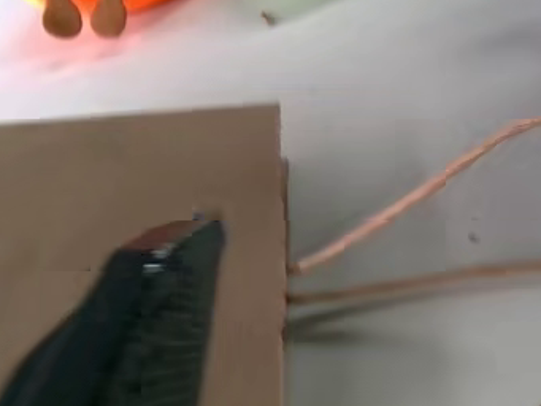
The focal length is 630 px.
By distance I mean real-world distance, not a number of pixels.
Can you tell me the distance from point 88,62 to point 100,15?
2.6 centimetres

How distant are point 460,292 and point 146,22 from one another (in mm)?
228

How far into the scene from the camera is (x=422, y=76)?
0.764ft

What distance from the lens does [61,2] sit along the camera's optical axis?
31.3 centimetres

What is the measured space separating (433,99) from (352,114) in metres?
0.030

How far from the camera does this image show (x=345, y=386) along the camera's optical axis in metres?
0.162

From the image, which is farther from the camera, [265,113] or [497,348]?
[265,113]

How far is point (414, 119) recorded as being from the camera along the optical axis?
8.56 inches

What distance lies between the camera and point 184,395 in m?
0.081

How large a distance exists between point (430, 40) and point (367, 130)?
0.056 m

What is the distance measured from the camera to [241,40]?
11.45 inches

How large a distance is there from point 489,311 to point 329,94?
0.379 ft

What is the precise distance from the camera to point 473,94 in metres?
0.215

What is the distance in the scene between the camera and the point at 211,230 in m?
0.104

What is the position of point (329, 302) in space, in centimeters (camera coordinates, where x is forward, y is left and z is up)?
(17.9, -1.7, -2.8)

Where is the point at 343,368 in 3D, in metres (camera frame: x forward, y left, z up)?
(0.166, -0.020, -0.044)

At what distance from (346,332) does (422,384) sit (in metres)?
0.026

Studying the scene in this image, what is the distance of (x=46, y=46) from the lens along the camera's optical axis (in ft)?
1.130

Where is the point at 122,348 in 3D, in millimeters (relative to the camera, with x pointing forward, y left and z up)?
(67, 15, -15)
